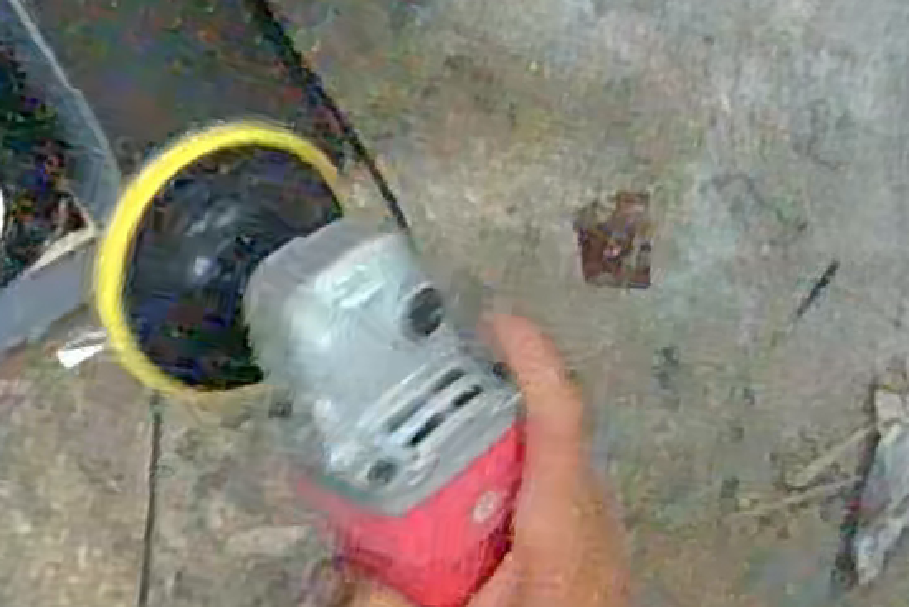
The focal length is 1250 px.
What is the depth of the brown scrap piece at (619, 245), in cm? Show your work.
Edge pixels: (623, 190), (624, 290)
True size ≈ 8.5 cm
Size in pixels = √((624 - 623)² + (290 - 190)²) = 100 px
Distance = focal length · true size / size in pixels = 1250 · 8.5 / 100 = 106.2 cm
